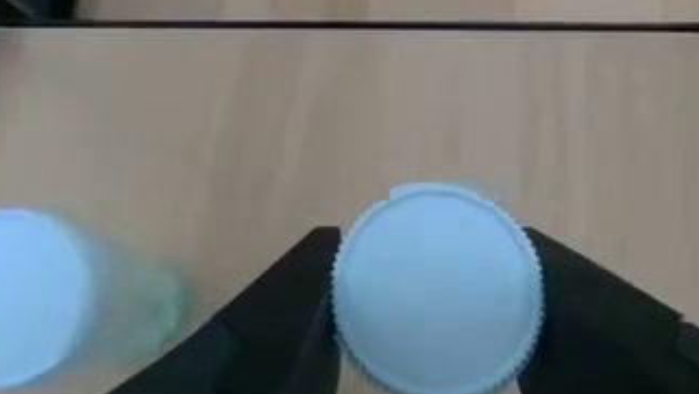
Give me the range from the camera to the pale shelf at (641, 140). A rough figure will do. Spell it out.
One hundred sixty-seven millimetres

Is the spot at (295, 51) further away from the camera than the white cap at (377, 358)?
Yes

Could you work out the distance between the pale shelf at (641, 140) and the white-capped medicine bottle at (436, 290)? A rough figure will do. Spell it out.
One hundred one millimetres

The spot at (277, 349) or the spot at (619, 144), which one's closer?
The spot at (277, 349)

Let me know the depth of the white-capped medicine bottle at (436, 290). A rough figure will do. Spell it out.
Eighty-nine millimetres

Camera distance of the spot at (595, 305)? A rough figure will do. Spell it out.
Eighty millimetres

